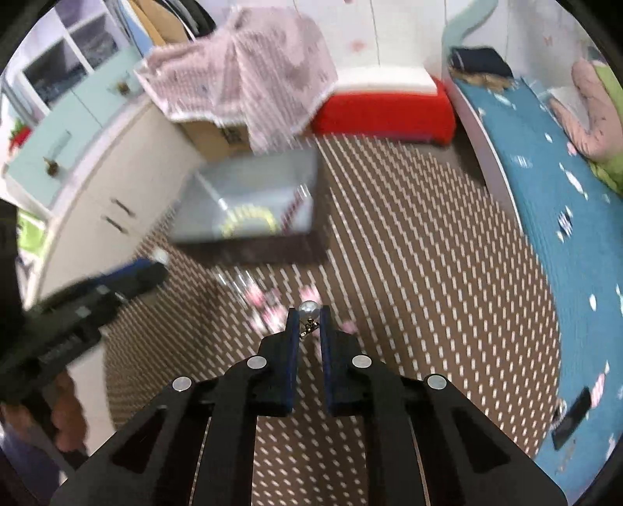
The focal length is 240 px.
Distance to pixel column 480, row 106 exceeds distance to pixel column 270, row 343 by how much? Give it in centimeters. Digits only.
57.5
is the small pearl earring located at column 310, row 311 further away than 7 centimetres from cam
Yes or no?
Yes
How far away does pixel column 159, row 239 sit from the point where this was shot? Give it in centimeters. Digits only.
31.1
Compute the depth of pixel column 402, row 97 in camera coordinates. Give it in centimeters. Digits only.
91.1
